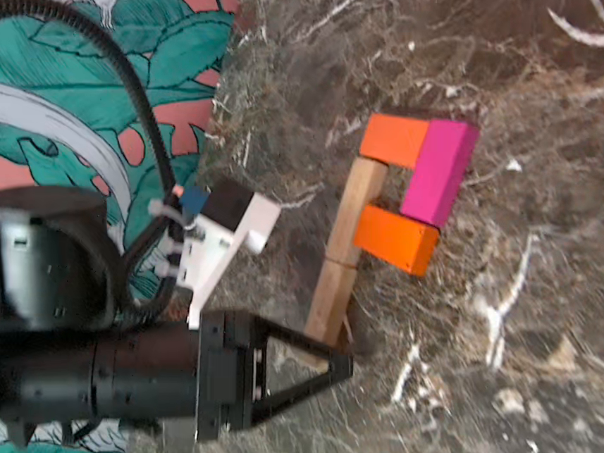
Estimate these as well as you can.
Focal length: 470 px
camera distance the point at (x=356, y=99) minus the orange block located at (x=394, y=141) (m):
0.07
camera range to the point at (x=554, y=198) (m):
0.25
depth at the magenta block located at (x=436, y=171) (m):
0.30
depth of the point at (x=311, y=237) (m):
0.41
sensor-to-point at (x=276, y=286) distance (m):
0.44
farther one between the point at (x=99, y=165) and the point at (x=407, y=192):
point at (x=99, y=165)
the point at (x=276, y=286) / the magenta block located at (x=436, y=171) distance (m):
0.20
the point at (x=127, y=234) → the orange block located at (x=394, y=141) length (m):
0.45
